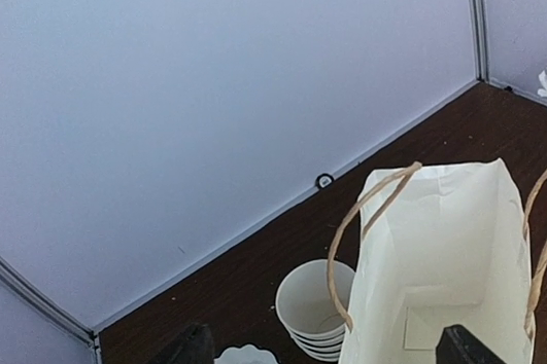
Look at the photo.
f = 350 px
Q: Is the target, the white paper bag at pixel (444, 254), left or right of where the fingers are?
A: Right.
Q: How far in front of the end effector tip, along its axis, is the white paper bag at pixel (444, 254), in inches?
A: Around 8.9 inches.
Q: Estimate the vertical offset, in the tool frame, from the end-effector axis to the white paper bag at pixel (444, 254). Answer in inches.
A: 5.9 inches down.
